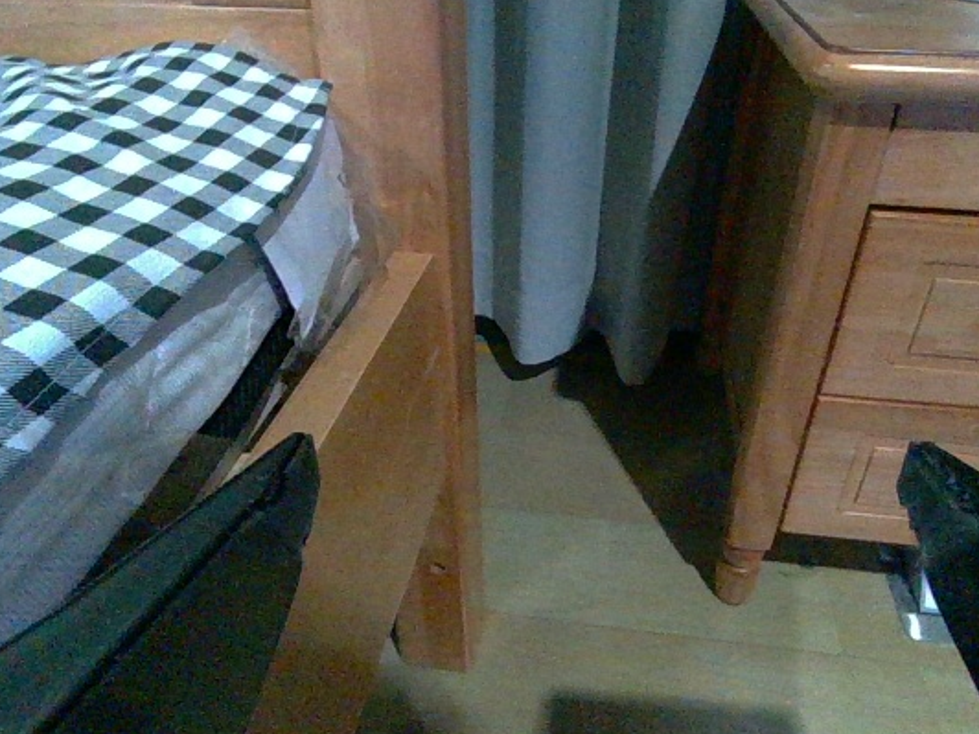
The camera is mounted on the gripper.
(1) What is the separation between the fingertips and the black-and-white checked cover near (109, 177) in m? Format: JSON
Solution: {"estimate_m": 0.228}
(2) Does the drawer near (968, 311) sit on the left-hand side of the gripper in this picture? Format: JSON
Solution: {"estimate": false}
